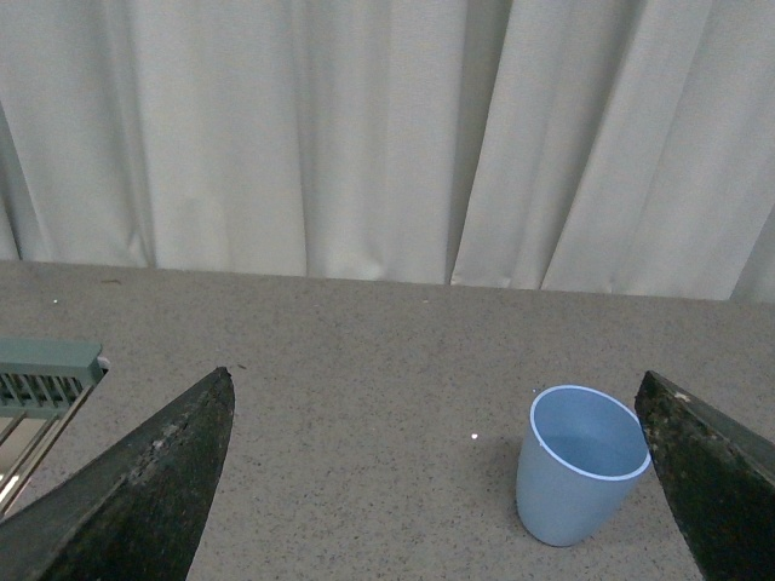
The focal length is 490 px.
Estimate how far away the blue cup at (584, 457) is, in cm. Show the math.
True size ≈ 11.5 cm
Edges: (564, 545), (600, 392)
Size in pixels = sqrt((600 - 564)^2 + (545 - 392)^2) = 157 px
Depth = focal length * true size / size in pixels = 490 * 11.5 / 157 = 35.9 cm
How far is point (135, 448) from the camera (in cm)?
7.3
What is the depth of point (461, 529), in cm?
36.8
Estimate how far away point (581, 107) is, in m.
0.535
